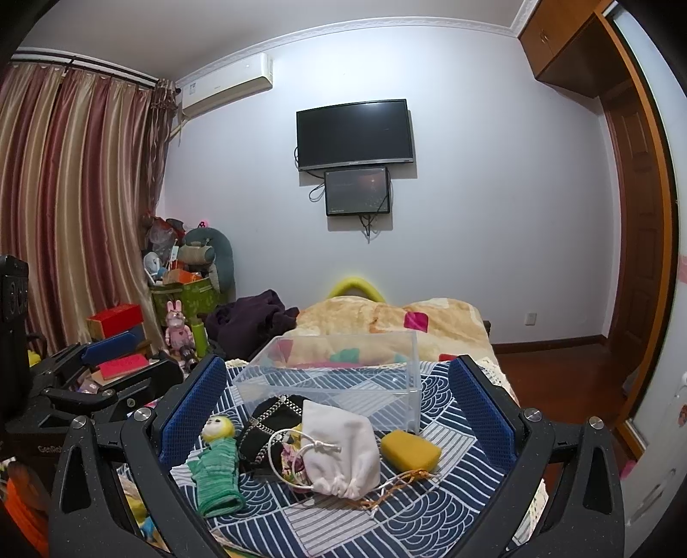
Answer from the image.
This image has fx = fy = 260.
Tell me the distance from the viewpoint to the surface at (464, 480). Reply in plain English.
The camera's distance to the surface at (464, 480) comes out to 0.20 m.
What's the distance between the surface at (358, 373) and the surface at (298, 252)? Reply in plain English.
A string stretched from the surface at (358, 373) to the surface at (298, 252) would measure 1.41 m.
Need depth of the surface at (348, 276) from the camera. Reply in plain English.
The z-distance from the camera to the surface at (348, 276) is 1.74 m.
